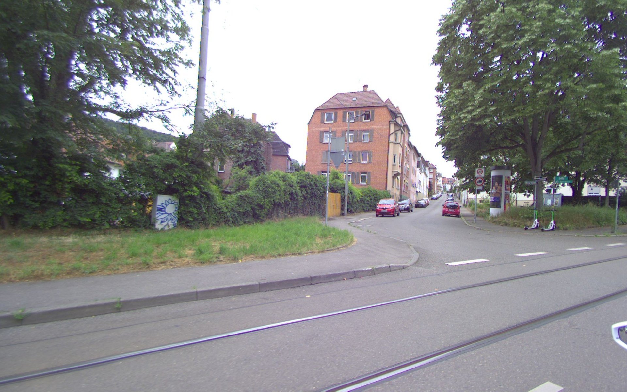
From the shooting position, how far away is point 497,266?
24.2ft

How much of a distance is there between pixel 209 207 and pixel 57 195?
4.88m

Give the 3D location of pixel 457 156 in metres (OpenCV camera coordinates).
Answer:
(11.32, -3.24, 25.81)

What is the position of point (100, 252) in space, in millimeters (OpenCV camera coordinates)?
(-4560, 1100, 6817)

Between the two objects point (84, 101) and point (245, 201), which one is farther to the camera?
point (245, 201)

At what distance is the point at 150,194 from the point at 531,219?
19741 mm

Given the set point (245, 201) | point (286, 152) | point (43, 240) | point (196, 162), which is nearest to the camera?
point (43, 240)

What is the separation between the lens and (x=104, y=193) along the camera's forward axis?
10.1 m

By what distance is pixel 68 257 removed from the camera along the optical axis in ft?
20.7

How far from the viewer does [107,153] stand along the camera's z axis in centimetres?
974

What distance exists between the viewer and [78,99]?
25.6 ft

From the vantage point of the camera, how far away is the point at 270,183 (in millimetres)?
15185

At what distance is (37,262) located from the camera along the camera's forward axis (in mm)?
5891

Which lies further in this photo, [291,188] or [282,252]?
[291,188]

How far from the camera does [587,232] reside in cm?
1627

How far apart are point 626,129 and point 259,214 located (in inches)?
1119

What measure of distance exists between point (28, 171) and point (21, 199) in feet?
2.86

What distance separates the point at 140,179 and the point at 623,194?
134ft

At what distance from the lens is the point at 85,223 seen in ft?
32.3

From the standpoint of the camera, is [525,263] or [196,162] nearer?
[525,263]

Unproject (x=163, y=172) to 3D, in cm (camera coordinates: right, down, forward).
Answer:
(-520, -86, 1098)

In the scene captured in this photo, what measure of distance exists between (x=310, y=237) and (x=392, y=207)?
18.9 metres

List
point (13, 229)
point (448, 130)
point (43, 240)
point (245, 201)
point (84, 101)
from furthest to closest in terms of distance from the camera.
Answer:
point (448, 130) → point (245, 201) → point (13, 229) → point (84, 101) → point (43, 240)
